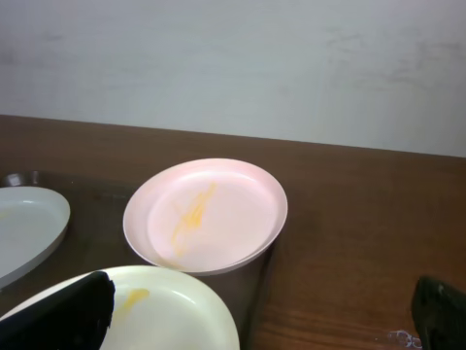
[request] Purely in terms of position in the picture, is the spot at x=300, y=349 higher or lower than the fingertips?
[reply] lower
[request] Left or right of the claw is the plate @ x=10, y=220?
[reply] left
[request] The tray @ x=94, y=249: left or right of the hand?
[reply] left
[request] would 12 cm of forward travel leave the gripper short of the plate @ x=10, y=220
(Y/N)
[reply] Y
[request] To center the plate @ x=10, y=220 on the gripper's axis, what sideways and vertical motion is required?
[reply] 31 cm to the left / 14 cm down
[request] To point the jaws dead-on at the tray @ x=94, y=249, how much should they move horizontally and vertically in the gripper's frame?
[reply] 18 cm to the left / 15 cm down
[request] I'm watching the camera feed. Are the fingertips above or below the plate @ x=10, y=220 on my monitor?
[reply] below
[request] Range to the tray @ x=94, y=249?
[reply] 34 cm
